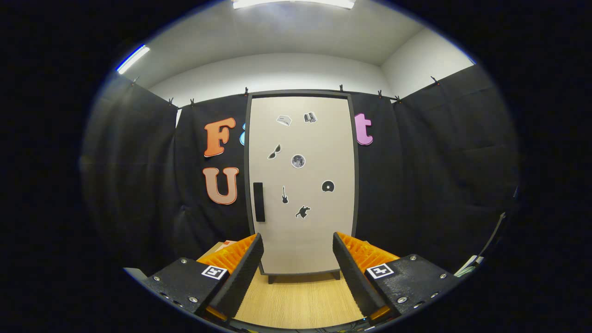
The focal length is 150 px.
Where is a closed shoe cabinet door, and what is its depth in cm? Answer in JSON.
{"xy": [303, 185], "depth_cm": 47.8}
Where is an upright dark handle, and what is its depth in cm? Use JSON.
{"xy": [259, 201], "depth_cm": 46.6}
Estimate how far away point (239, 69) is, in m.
1.090
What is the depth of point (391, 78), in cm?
108.9
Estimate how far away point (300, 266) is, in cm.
48.8
